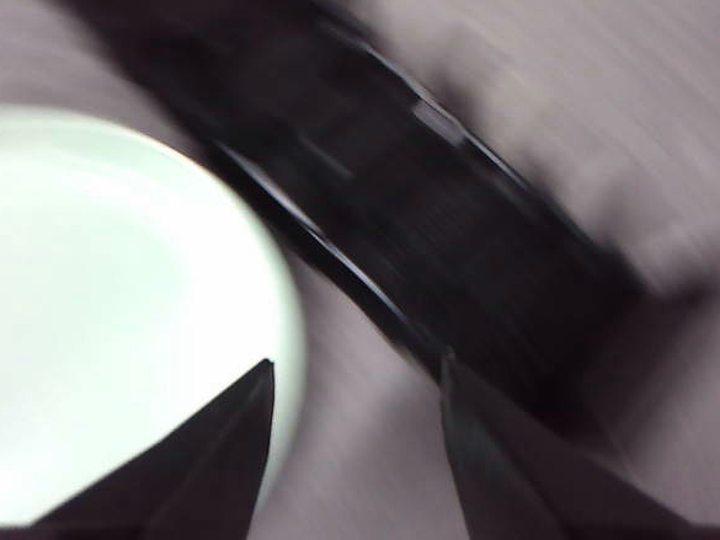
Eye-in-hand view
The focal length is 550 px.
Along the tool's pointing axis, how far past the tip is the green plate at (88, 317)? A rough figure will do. 11 cm
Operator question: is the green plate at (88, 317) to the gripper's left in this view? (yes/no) Yes
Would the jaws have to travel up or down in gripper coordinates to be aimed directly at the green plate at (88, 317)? Down
